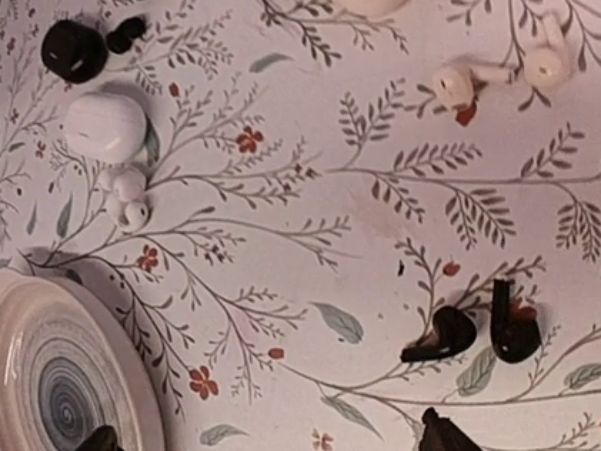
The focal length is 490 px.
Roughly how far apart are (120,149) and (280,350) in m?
0.137

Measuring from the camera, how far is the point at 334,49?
0.207m

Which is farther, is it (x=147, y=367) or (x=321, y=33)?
(x=147, y=367)

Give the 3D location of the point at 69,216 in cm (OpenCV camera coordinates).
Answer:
(-15.2, -0.5, 29.7)

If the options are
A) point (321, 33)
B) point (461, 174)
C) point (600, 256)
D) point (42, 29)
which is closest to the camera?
point (600, 256)

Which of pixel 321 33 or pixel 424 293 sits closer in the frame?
pixel 424 293

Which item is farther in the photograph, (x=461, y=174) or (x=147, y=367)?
(x=147, y=367)

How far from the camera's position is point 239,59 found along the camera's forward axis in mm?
234

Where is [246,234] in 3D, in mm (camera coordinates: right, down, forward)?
(-25, 4, 226)

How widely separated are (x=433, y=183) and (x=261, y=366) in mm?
111

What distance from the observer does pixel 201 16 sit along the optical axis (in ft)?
0.814

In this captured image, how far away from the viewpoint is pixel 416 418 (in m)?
0.181

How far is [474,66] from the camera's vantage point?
172 mm

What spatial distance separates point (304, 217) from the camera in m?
0.211

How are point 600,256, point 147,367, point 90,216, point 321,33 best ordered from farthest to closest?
point 90,216
point 147,367
point 321,33
point 600,256

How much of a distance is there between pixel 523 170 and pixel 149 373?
0.212 meters

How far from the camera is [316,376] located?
20.4cm

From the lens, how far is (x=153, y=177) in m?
0.258

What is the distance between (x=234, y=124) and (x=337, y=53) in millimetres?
62

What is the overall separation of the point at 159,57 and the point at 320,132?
0.119 metres

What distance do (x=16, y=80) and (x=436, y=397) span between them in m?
0.392

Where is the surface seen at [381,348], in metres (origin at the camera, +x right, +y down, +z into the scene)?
(0.033, 0.050, 0.191)

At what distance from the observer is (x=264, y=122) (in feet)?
0.734
